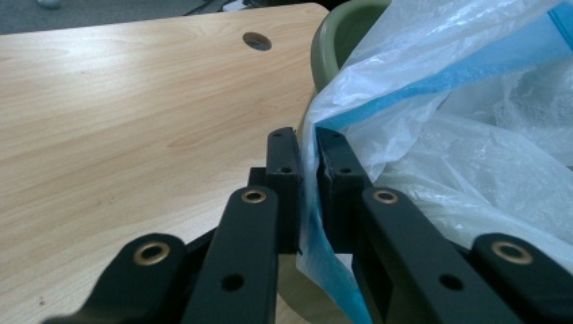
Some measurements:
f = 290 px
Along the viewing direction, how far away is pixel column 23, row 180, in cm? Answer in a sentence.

From the lens, pixel column 23, row 180 is about 24.1 cm away.

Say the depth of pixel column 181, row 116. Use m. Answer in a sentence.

Pixel column 181, row 116 appears at a camera distance of 0.336 m.

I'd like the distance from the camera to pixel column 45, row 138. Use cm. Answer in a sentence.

Measured from the camera, pixel column 45, row 138 is 26.8 cm away.

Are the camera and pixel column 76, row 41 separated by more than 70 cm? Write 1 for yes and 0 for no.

0

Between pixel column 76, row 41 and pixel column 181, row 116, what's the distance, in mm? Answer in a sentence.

The actual distance between pixel column 76, row 41 and pixel column 181, row 116 is close to 162 mm.

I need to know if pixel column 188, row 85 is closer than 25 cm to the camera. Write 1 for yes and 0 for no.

0

